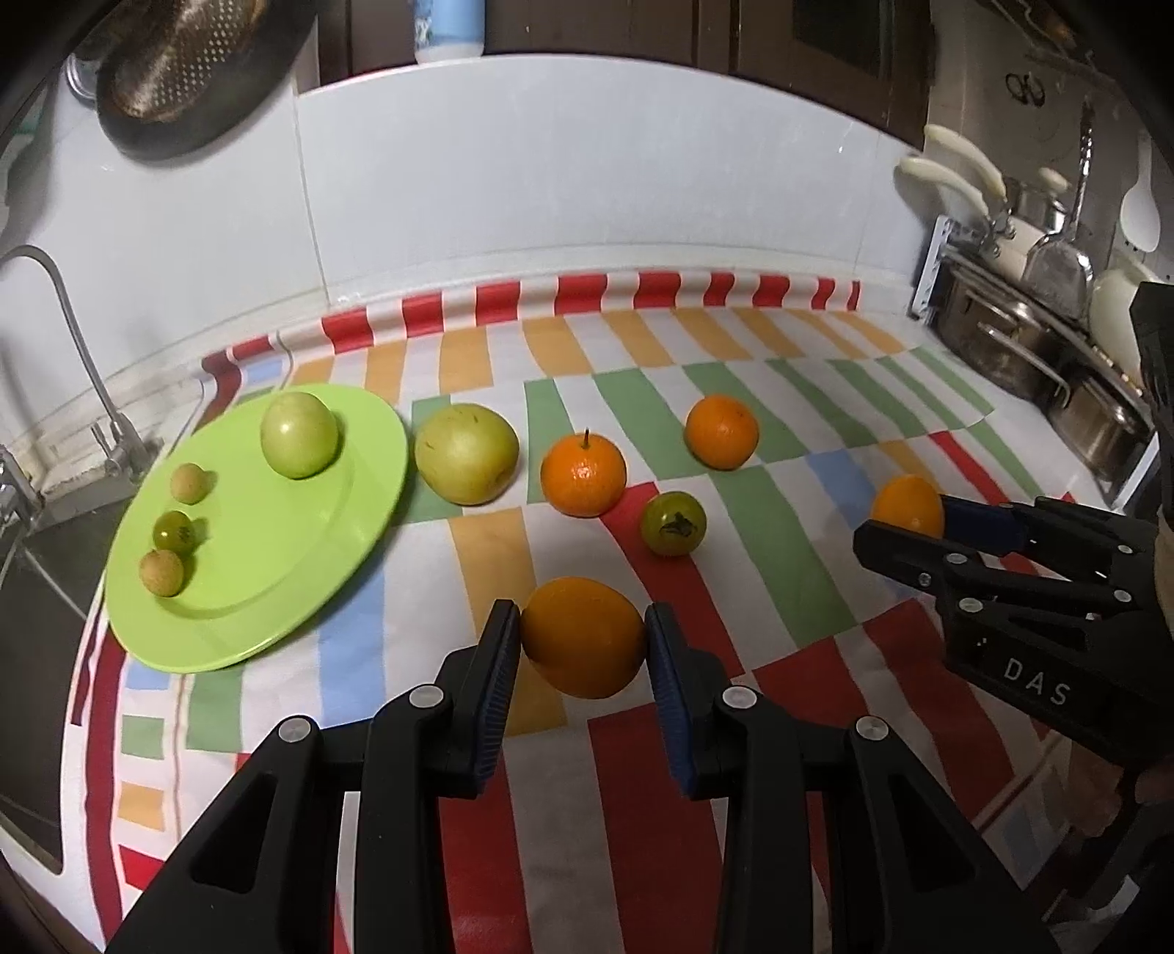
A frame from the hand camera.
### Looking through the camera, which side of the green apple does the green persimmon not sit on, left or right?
Left

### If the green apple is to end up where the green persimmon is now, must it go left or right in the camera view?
Right

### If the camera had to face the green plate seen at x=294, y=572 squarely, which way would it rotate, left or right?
Left

